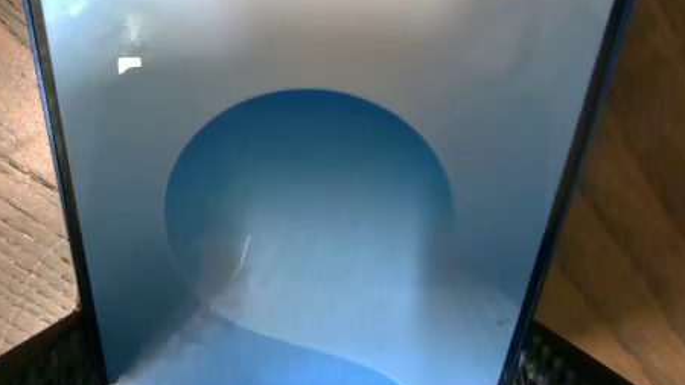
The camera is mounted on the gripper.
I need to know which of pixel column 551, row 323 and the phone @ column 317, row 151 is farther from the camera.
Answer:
pixel column 551, row 323
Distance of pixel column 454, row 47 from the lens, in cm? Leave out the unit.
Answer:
6.6
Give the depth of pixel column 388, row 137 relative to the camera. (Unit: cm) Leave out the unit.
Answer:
7.2
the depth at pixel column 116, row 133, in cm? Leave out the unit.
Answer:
6.9
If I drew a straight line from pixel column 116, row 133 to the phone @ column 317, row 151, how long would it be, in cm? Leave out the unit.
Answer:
2.9
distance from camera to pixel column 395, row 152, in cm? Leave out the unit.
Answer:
7.3
